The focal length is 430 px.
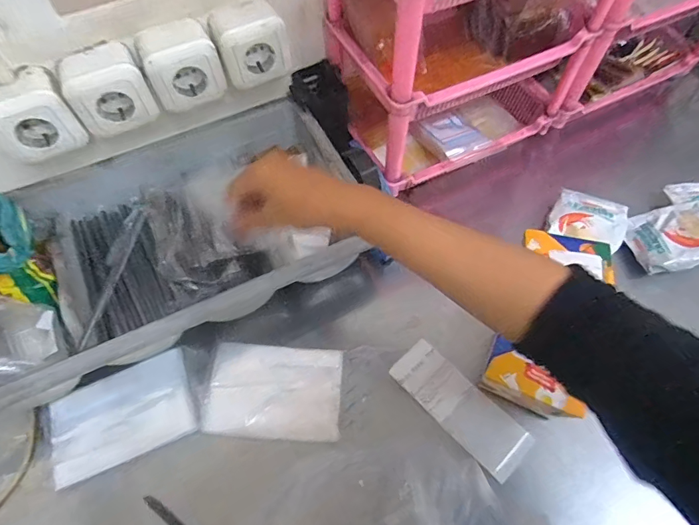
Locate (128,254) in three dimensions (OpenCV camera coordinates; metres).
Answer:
(-0.277, -0.010, 0.536)

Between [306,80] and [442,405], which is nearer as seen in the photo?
[442,405]

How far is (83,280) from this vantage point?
53.2 cm

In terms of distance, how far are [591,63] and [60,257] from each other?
0.73 m

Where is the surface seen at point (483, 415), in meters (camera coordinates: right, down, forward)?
(0.155, 0.176, 0.495)

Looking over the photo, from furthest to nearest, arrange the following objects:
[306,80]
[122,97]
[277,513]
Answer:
[306,80] > [122,97] > [277,513]

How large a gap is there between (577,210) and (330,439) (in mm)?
442

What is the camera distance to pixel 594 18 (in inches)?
20.35

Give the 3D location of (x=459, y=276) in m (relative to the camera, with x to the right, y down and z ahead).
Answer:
(0.089, 0.012, 0.346)

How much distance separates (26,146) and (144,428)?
33.5 cm

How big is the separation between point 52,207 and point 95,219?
0.05 m

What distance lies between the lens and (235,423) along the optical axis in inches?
18.96

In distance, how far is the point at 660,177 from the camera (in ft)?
3.19

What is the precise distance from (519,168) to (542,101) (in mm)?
106

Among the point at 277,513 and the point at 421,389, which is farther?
the point at 421,389

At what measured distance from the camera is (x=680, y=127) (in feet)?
2.84

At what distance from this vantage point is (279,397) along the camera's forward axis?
1.622 ft

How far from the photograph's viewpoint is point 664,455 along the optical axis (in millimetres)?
296

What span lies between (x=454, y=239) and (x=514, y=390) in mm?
202

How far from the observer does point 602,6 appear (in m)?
0.50

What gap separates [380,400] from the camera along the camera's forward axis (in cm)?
50.4

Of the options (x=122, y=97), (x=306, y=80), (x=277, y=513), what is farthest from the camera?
(x=306, y=80)

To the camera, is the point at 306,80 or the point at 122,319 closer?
the point at 122,319
